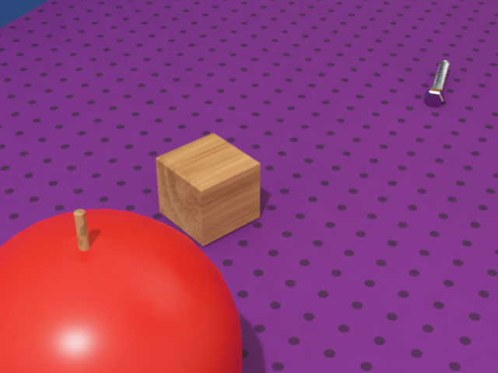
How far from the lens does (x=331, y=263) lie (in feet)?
0.96

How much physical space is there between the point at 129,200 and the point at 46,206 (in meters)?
0.03

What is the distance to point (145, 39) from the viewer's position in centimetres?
43.7

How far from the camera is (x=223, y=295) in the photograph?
0.678 ft

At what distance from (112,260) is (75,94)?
0.21 metres

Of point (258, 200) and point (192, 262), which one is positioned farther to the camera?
point (258, 200)

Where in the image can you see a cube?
[208, 188]

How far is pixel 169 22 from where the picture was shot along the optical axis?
45.4cm

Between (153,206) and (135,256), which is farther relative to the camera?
(153,206)

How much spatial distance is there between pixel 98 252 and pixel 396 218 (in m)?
0.15

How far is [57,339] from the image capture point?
18.0cm

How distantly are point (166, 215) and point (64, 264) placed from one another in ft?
0.40

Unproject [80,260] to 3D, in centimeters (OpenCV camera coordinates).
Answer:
(-3.8, 1.7, 19.1)

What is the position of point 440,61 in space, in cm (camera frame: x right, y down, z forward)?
(9.4, -6.1, 41.7)

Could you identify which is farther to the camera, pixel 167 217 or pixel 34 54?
pixel 34 54

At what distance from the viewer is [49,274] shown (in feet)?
0.62

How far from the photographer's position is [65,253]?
193mm

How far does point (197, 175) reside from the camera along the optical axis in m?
0.29
